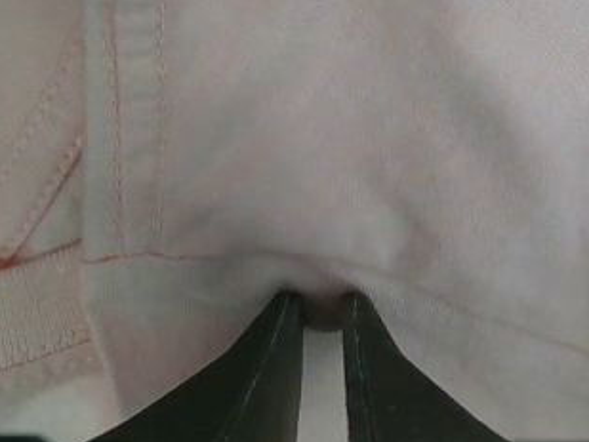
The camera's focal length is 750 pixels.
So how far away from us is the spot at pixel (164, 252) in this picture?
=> 14.4 cm
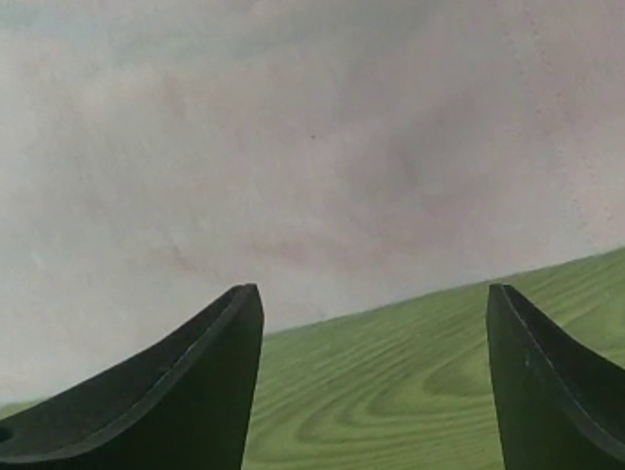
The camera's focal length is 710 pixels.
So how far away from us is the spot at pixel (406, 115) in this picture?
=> 18.3 cm
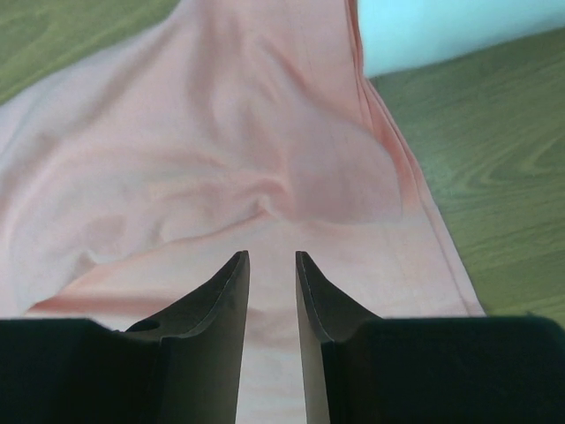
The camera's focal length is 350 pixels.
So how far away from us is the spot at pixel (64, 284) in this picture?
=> 24.4 cm
